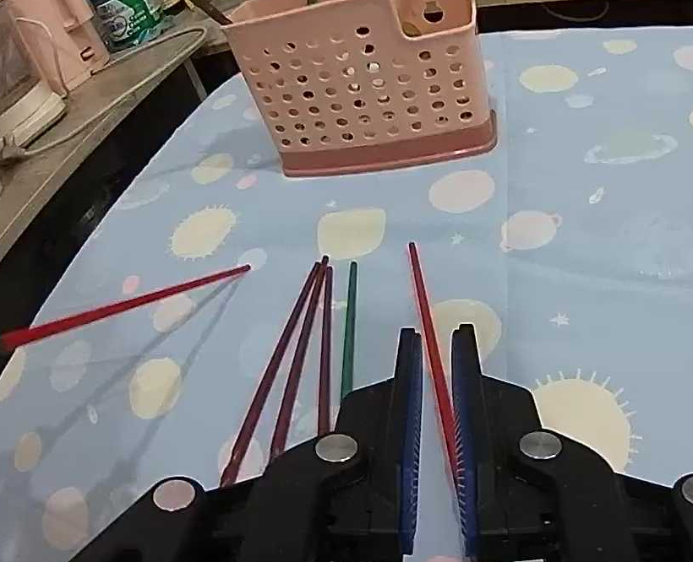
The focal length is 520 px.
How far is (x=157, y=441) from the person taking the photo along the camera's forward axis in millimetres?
309

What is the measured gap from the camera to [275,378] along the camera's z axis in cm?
31.2

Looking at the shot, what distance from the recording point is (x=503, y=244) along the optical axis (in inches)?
12.58

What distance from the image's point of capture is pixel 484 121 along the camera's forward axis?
37.8cm

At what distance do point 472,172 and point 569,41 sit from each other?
9.14 inches

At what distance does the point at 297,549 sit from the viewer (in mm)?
60

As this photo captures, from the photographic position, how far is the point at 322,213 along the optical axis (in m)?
0.399

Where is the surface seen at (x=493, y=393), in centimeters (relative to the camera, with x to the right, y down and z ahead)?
(2.6, 2.1, 9.1)

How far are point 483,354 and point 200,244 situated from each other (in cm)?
25.4

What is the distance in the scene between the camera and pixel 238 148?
20.13 inches

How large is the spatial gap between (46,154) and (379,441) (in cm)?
67.2

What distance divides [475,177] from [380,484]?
12.77 inches

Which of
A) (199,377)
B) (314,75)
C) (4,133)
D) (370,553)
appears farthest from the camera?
(4,133)

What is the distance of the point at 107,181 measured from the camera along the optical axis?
75.3 cm

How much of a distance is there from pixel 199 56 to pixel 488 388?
0.803 m

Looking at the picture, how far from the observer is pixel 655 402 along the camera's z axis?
0.221m

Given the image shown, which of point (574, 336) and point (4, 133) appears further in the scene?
point (4, 133)

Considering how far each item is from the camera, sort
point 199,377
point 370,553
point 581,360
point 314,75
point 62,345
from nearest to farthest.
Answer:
point 370,553
point 581,360
point 199,377
point 314,75
point 62,345

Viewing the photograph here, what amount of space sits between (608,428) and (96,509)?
303 millimetres

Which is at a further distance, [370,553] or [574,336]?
[574,336]

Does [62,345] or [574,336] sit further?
[62,345]

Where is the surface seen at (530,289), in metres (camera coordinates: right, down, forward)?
(0.106, 0.006, 0.292)

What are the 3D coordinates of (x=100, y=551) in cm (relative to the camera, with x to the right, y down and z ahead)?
(-3.5, 3.7, 5.9)
